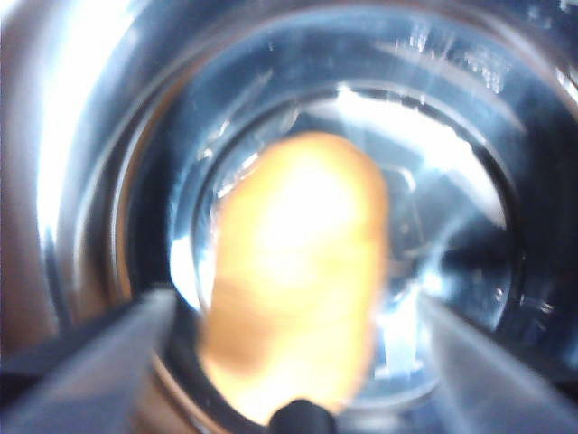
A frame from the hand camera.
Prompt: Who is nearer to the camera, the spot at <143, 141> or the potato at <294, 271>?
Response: the potato at <294, 271>

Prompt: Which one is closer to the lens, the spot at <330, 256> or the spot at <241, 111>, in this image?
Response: the spot at <330, 256>

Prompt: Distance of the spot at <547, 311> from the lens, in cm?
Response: 16.0 centimeters

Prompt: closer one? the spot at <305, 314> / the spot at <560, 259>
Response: the spot at <305, 314>

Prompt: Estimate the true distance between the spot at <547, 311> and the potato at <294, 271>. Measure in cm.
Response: 11.1 centimeters

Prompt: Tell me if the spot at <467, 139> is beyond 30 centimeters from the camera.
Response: no

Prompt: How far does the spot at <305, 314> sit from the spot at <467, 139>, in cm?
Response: 10.3 centimeters

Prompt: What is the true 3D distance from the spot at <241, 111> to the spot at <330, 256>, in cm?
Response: 7.7 centimeters

